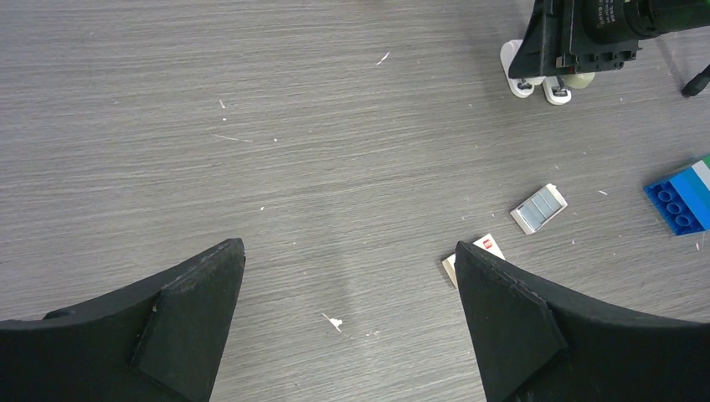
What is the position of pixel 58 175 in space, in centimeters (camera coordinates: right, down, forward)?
(-27.2, -2.4, 32.8)

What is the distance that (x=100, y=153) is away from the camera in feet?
1.112

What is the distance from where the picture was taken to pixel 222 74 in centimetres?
37.9

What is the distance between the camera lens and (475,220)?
379 mm

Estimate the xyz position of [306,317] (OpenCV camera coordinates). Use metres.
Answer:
(-0.044, 0.106, 0.329)

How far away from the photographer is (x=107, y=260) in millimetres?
316

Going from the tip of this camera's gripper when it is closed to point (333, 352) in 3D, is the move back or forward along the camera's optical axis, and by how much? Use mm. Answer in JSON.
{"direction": "forward", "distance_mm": 175}

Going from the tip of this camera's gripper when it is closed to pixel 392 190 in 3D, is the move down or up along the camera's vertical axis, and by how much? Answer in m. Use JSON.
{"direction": "up", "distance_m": 0.030}

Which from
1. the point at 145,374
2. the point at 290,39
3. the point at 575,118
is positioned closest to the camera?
the point at 145,374

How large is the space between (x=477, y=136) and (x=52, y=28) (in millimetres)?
460

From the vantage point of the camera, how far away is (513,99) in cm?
42.8

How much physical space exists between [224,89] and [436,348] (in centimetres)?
33.5

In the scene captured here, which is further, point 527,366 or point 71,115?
point 71,115

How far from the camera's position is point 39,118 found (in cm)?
33.9

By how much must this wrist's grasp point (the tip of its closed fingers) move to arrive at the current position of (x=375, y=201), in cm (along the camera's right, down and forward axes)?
(2.4, -1.9, 21.9)

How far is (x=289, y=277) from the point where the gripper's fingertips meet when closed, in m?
0.202

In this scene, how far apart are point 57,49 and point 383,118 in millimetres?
338

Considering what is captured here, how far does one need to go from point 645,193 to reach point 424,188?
273 millimetres

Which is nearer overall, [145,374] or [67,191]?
[145,374]

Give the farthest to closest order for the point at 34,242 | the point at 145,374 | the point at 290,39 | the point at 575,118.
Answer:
the point at 575,118, the point at 290,39, the point at 34,242, the point at 145,374

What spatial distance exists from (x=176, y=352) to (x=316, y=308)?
0.812 feet

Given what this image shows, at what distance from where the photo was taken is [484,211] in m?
0.383

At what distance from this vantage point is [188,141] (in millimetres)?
355

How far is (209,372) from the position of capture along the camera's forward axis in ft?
0.371

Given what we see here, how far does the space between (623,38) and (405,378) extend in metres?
0.342

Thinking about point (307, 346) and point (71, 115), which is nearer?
point (307, 346)

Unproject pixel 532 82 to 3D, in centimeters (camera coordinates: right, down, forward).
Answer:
(21.2, -14.2, 42.8)
